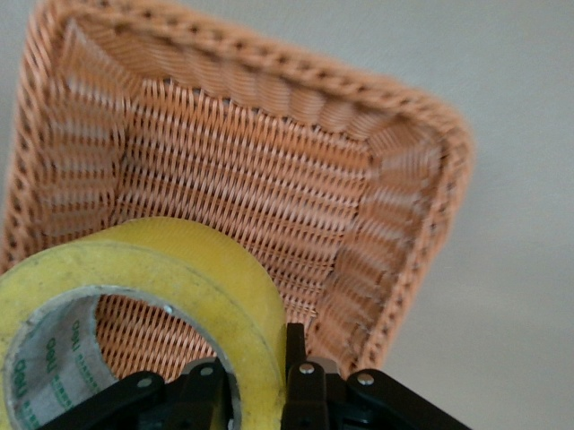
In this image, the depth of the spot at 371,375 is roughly 11 cm.
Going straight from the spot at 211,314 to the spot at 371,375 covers 5 cm.
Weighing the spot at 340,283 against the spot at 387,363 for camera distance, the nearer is the spot at 340,283.
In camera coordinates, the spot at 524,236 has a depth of 26 cm.
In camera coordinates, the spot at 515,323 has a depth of 28 cm.
